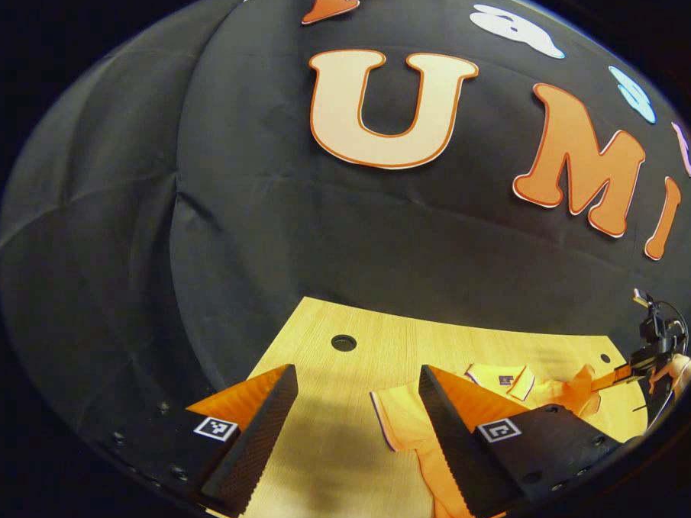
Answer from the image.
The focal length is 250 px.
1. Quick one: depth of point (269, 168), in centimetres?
48.7
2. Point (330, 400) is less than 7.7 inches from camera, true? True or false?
False.
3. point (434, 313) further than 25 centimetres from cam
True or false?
True.
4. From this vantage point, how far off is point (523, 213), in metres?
0.397
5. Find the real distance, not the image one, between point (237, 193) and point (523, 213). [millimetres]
616
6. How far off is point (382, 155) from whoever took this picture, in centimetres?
43.4
